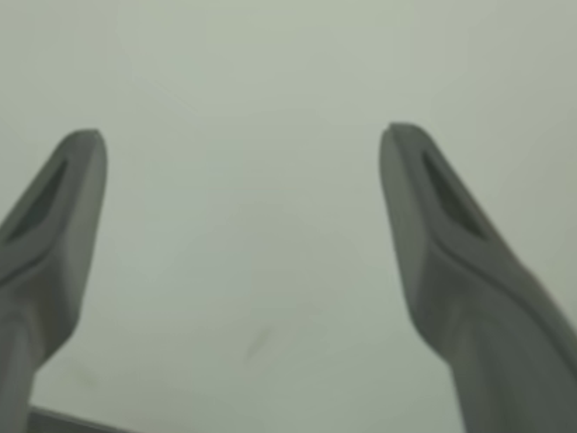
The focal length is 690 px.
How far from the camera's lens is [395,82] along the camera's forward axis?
0.429 meters

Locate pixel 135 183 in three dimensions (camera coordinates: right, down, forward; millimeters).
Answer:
(-113, -25, 514)

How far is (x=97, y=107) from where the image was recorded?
0.484 meters

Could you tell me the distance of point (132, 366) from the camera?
0.622m

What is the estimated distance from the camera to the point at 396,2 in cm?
40.2

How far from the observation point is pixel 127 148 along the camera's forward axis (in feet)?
1.633

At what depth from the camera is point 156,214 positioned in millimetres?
525

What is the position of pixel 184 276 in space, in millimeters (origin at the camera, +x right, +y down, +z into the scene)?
(-81, 46, 553)

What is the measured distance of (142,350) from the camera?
0.609m

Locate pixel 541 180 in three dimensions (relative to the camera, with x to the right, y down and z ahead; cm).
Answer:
(15.2, -2.3, 44.5)

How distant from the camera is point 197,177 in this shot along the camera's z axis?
499mm

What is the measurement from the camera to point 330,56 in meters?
0.428
